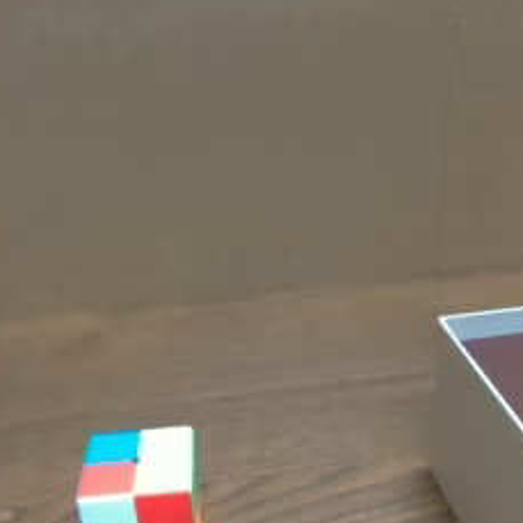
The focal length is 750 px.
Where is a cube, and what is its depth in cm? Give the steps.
Location: (135, 480)
Edge pixels: (79, 508), (197, 501)
Size in pixels = sqrt((197 - 79)**2 + (508 - 501)**2) = 118 px
True size ~ 5.0 cm
Depth = focal length * true size / size in pixels = 750 * 5.0 / 118 = 31.8 cm
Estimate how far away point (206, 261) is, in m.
0.598
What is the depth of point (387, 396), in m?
0.473
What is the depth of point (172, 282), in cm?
60.1
